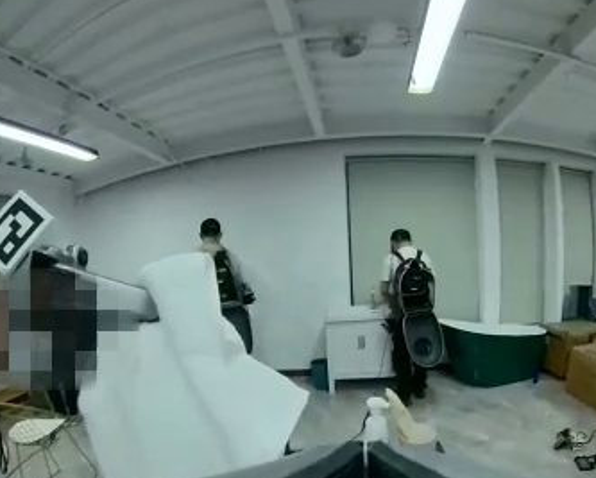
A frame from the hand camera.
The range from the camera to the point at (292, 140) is 3.26 m.
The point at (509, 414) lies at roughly 1.42 m from the camera.
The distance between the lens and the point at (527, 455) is 0.93 m.
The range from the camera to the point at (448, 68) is 2.08 m.
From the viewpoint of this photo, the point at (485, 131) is 2.70 m away.
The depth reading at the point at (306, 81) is 2.21 m.
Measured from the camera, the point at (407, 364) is 2.07 m away.
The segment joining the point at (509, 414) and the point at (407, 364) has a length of 1.00 m.
